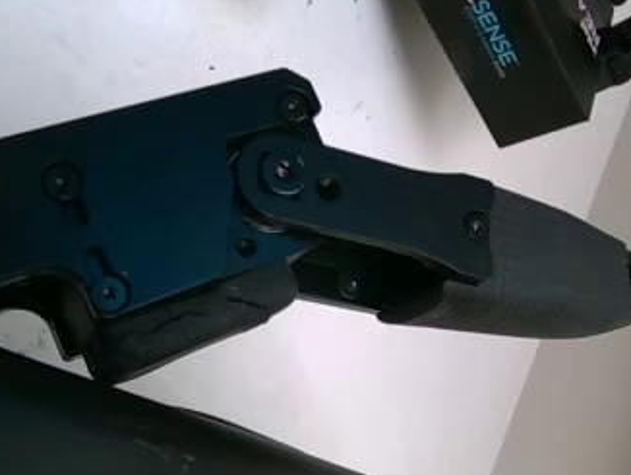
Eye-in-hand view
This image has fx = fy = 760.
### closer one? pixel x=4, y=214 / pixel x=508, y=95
Pixel x=4, y=214.

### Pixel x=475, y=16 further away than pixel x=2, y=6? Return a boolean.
True

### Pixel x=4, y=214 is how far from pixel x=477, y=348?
46.1 cm.

